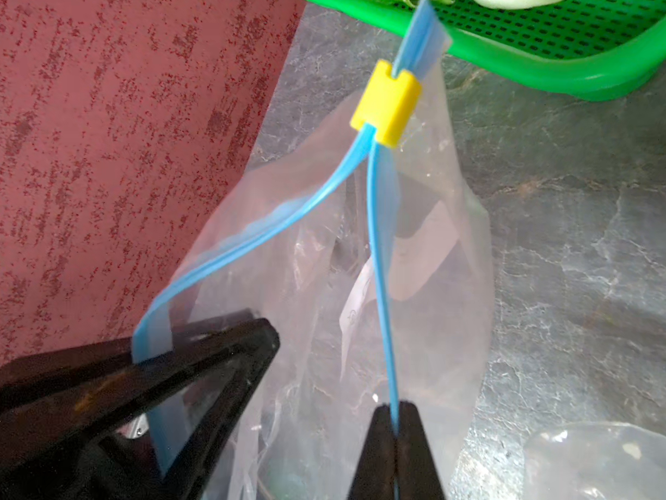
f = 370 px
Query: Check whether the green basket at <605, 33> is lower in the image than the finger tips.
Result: no
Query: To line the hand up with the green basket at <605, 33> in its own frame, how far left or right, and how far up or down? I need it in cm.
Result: right: 15.8 centimeters, then up: 8.3 centimeters
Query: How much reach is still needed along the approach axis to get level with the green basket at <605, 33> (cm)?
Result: 23.5 centimeters
